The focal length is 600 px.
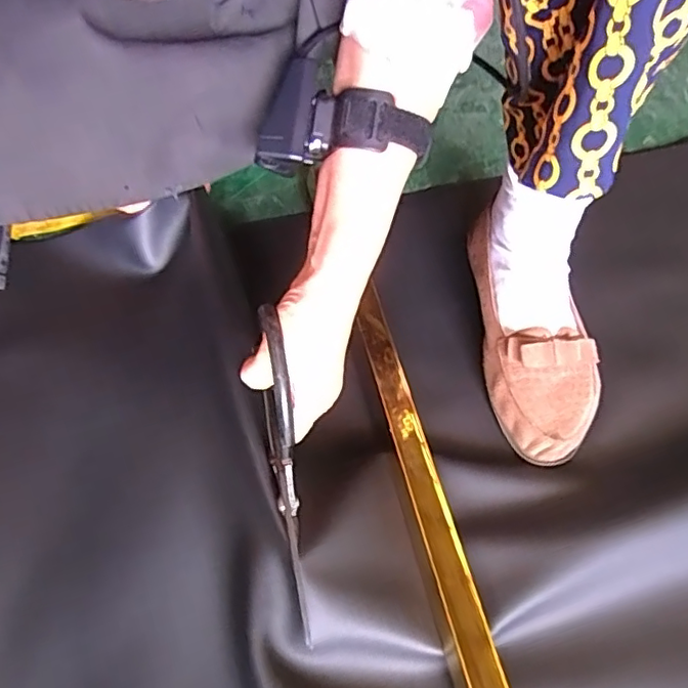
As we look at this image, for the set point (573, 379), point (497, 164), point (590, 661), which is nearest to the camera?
point (590, 661)

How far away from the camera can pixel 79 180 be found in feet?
1.15

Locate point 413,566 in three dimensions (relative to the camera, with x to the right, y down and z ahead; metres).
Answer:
(0.050, 0.160, 0.429)

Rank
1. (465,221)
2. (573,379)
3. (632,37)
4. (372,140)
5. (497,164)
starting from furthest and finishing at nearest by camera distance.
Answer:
1. (497,164)
2. (465,221)
3. (573,379)
4. (372,140)
5. (632,37)

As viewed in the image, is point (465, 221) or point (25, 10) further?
point (465, 221)

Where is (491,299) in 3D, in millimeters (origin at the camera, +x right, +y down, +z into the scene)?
(125, -38, 508)

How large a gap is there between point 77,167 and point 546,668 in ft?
1.49

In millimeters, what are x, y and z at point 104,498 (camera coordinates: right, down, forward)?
(-194, 125, 486)

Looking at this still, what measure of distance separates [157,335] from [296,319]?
199mm

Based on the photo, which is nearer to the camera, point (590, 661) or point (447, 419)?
point (590, 661)

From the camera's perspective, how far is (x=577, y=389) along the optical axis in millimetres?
481

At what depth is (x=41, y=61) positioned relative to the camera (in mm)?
326

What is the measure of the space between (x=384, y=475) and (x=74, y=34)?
1.152 ft

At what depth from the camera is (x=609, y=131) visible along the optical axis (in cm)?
30.1

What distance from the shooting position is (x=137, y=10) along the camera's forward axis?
35.1 centimetres

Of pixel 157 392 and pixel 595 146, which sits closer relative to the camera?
pixel 595 146

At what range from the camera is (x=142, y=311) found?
1.756ft

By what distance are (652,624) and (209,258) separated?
448 millimetres

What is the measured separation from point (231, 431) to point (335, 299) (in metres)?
0.14

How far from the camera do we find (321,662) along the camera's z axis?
382 mm

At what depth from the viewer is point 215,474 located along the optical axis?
1.502ft

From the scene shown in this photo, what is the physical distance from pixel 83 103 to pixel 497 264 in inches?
13.05

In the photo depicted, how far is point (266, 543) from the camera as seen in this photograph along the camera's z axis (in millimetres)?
405
